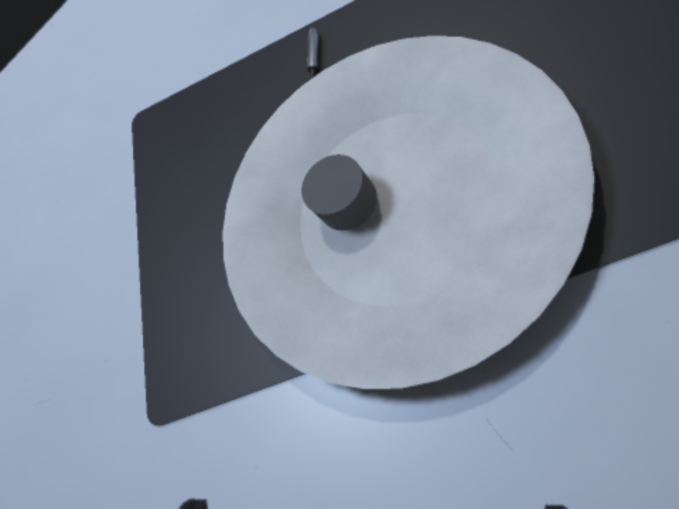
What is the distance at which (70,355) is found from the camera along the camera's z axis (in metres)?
0.382

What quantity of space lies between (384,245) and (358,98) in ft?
0.336

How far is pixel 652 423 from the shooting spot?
0.740 ft

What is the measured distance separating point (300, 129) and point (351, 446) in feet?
0.644

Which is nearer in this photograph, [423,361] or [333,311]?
[423,361]

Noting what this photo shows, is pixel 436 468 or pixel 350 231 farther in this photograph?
pixel 350 231

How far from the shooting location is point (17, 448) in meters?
0.370

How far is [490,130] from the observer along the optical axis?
30.0 cm

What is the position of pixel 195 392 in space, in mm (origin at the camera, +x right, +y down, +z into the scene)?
(-85, 82, 327)

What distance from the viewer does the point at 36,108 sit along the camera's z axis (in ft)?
1.672

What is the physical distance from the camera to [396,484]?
0.858 feet

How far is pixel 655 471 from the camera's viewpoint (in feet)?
0.719

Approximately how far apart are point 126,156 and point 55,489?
0.784ft

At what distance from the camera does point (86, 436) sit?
35.1cm

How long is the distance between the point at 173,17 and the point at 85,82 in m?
0.098

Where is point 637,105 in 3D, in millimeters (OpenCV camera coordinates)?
(159, -80, 277)
